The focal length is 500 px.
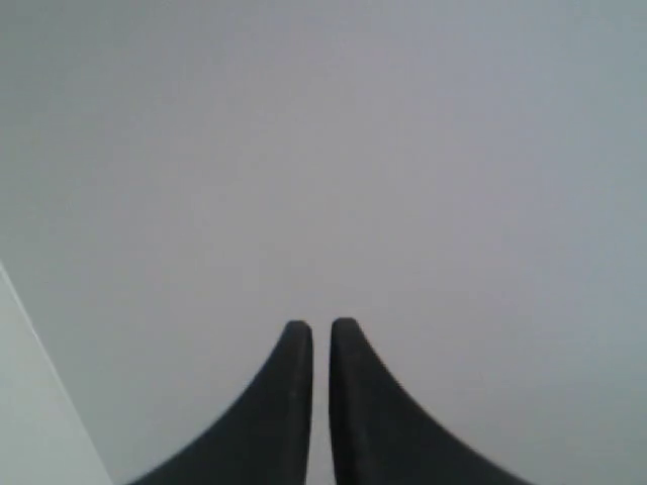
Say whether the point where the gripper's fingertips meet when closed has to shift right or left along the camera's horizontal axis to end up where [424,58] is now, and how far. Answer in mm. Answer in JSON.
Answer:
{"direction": "right", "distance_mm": 120}

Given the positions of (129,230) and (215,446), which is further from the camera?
(129,230)

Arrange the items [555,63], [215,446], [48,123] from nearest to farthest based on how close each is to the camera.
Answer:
[215,446] → [555,63] → [48,123]

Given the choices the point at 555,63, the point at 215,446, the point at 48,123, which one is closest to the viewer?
the point at 215,446

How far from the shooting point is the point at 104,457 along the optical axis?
2.710 ft

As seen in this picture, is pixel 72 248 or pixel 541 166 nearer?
pixel 541 166

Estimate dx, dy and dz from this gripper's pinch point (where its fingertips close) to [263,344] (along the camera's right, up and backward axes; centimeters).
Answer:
(-8.2, -14.0, -58.2)

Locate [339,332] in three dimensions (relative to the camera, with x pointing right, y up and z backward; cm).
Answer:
(0.4, -2.5, -11.1)

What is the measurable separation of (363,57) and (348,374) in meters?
0.55

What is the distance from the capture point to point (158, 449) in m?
0.79

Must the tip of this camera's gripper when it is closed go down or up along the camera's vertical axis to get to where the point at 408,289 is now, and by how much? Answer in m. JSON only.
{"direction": "down", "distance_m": 0.061}

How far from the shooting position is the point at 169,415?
30.26 inches

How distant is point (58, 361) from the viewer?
79.4 centimetres

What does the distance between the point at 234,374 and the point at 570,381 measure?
1.530ft

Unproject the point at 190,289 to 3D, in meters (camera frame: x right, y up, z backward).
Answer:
(-0.186, -0.096, -0.707)

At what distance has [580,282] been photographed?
64.6cm

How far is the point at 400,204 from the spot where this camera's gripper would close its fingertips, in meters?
0.53

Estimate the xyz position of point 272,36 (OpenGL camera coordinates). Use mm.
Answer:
(-60, 224, -604)

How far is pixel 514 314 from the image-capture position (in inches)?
26.55

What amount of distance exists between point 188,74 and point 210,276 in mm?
270

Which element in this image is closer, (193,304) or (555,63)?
(555,63)

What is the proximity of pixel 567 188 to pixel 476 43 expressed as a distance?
0.21 m

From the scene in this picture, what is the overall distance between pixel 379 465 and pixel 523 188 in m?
0.61

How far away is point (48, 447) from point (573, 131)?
0.86 meters

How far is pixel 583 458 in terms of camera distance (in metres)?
0.71

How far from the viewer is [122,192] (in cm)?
69.0

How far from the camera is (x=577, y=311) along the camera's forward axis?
2.155ft
